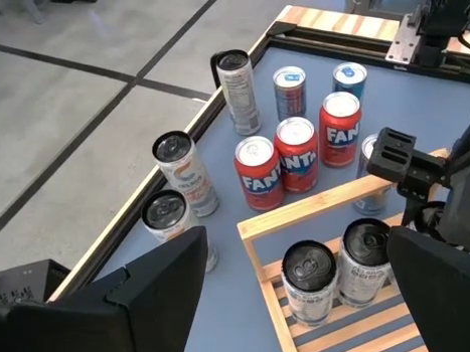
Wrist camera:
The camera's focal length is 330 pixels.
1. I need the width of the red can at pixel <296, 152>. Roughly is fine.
2 in or so.
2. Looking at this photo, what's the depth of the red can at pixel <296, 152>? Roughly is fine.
The red can at pixel <296, 152> sits about 18 in away.
